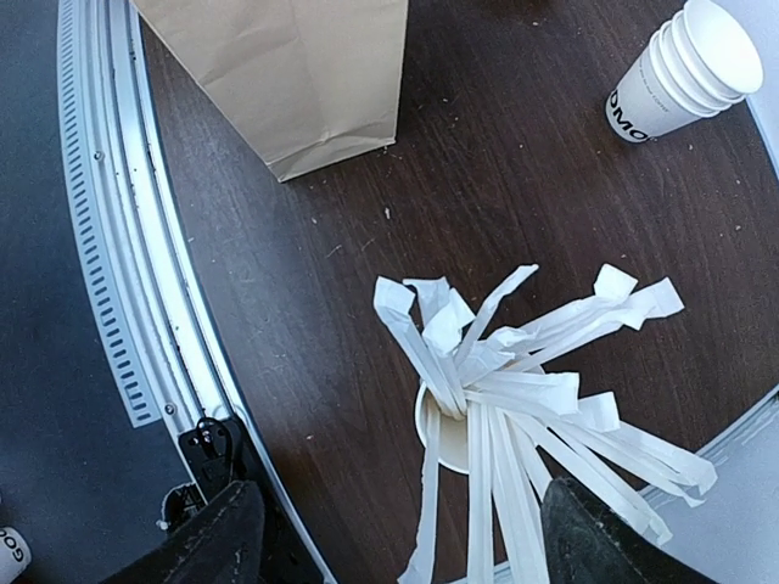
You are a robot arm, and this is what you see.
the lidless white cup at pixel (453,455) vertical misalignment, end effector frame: 0.106 m down
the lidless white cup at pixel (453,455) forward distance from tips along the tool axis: 0.118 m
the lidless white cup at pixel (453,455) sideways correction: 0.034 m right
